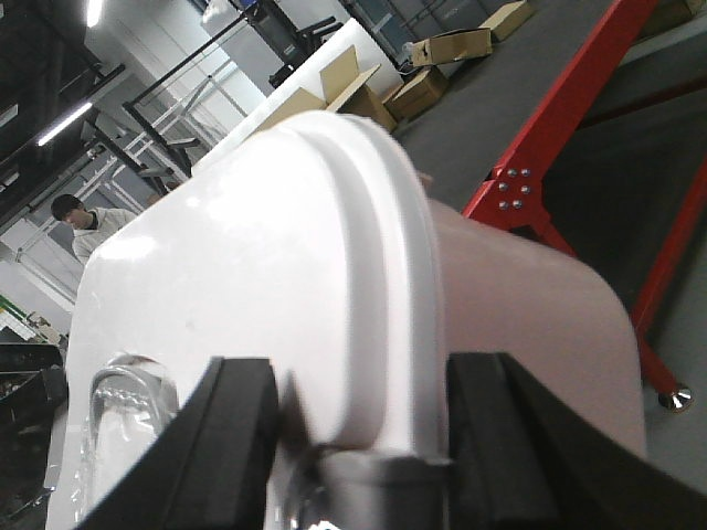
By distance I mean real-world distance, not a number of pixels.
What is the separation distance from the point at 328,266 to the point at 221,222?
7.9cm

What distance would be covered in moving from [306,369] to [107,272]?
0.20 meters

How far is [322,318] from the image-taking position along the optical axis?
11.4 centimetres

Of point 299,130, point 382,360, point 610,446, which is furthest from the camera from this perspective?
point 299,130

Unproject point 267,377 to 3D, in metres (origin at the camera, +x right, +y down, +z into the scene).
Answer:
(-0.015, 0.024, 0.100)

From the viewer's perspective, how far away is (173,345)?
160 mm

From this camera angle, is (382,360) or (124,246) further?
(124,246)

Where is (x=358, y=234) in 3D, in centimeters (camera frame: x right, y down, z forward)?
(0.1, -0.3, 11.4)

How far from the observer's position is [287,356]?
122 millimetres

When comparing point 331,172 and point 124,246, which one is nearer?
point 331,172

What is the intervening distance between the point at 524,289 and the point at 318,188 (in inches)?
2.66

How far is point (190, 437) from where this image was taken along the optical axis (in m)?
0.08

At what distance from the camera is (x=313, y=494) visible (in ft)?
0.34

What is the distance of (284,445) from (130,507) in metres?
0.04

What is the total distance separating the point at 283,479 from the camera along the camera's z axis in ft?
0.36

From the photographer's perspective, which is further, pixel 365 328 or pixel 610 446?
pixel 365 328

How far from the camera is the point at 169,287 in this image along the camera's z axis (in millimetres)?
203

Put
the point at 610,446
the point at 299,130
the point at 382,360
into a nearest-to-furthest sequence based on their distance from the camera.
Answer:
the point at 610,446, the point at 382,360, the point at 299,130

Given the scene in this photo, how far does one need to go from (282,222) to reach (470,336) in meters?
0.05

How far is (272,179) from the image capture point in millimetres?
155

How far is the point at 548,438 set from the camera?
0.08 meters

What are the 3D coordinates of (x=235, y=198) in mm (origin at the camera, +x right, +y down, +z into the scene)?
(-38, -16, 177)

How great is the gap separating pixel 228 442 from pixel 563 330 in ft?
0.37
